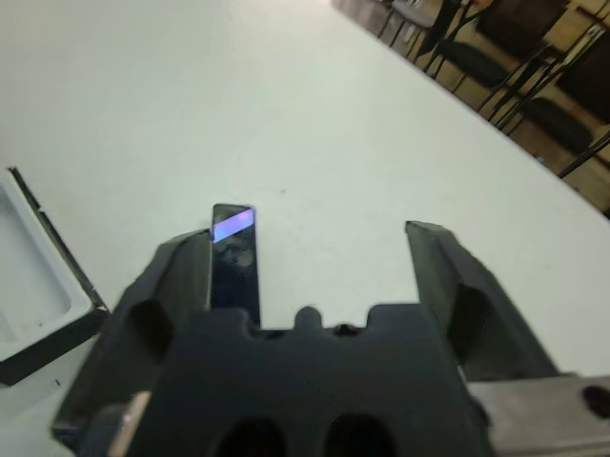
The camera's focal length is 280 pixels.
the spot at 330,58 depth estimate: 404 mm
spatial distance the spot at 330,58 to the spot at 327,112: 142 mm
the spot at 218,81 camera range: 294 mm
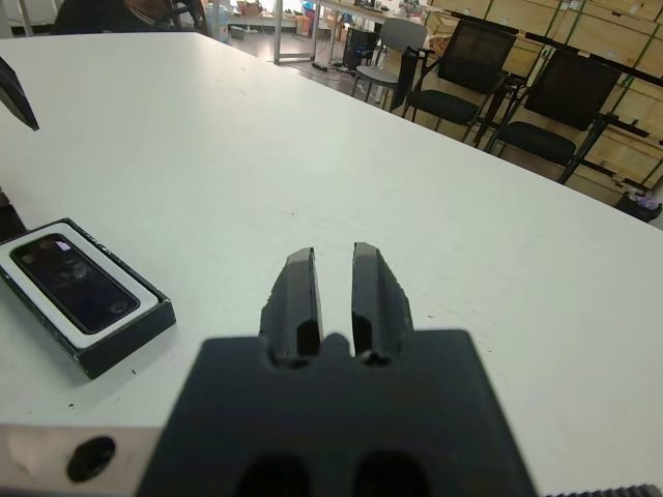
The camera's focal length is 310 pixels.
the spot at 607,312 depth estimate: 278 mm
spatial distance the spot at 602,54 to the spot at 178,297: 2255 mm
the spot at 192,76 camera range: 525 mm
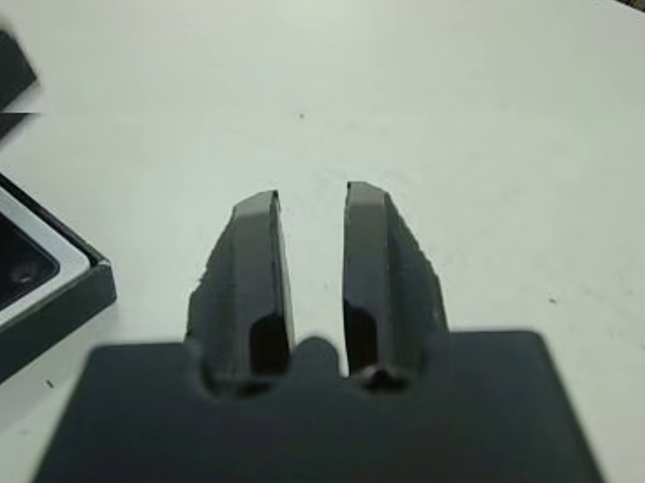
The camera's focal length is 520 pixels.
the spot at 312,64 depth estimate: 323 mm
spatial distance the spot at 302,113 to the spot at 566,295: 161 mm
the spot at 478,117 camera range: 313 mm
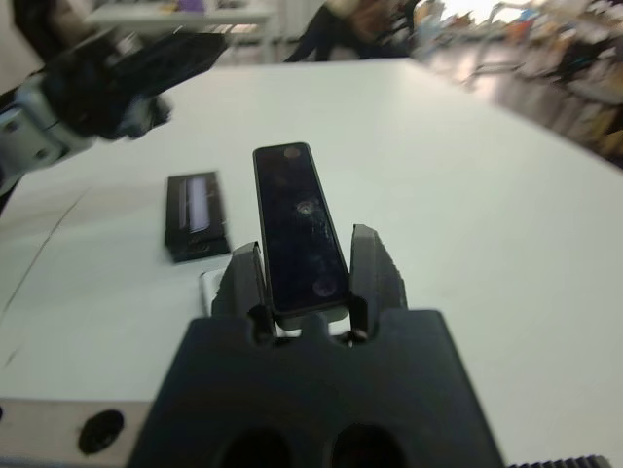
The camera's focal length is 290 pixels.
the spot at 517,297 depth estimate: 251 mm
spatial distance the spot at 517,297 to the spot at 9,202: 536 mm
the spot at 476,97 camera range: 594 mm
